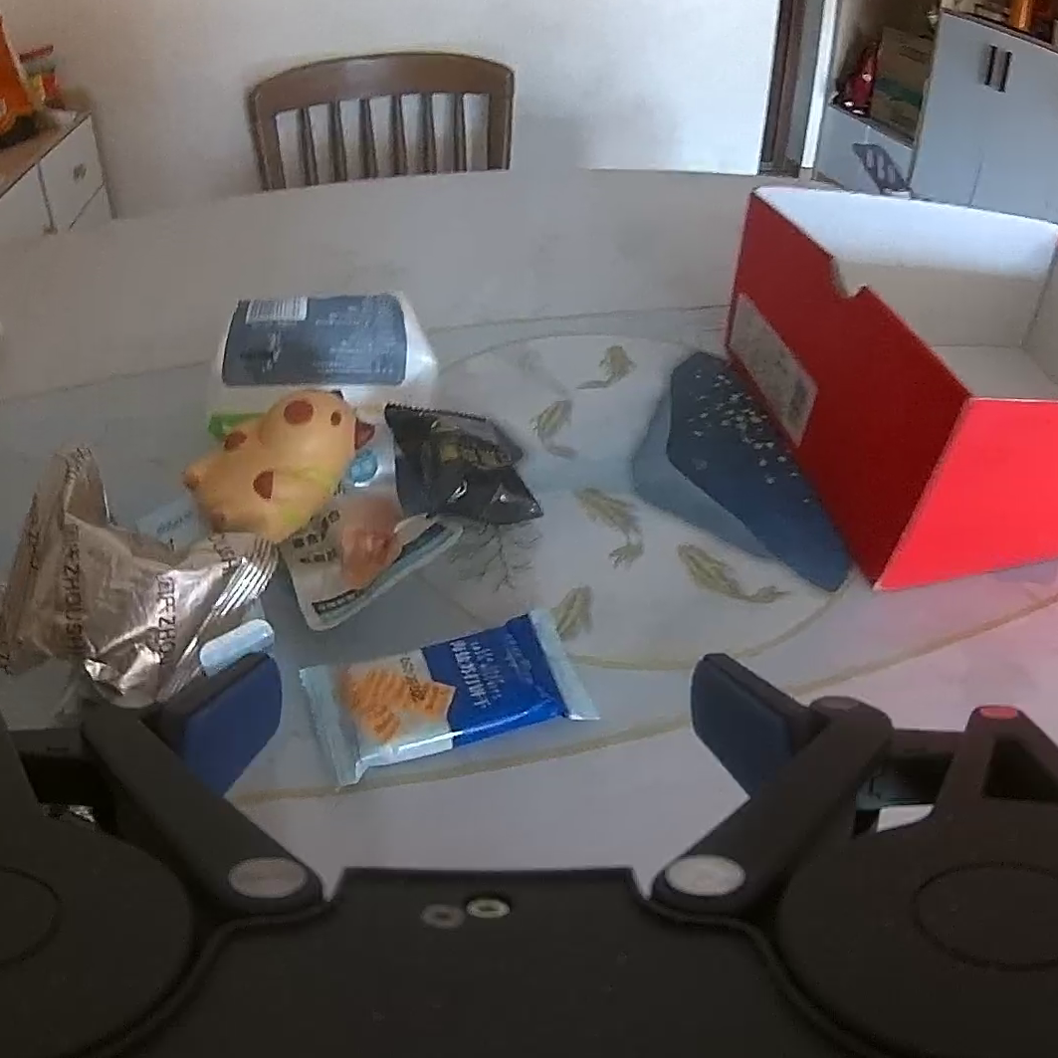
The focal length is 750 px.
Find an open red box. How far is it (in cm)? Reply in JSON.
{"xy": [974, 399], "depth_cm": 22.5}
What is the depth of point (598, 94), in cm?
123.7
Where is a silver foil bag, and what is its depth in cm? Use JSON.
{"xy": [106, 582], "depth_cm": 22.7}
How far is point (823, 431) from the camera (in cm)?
33.5
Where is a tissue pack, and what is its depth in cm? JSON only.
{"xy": [321, 342], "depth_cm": 34.9}
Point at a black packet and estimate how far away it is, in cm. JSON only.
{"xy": [457, 464], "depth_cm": 31.2}
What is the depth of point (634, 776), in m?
0.241
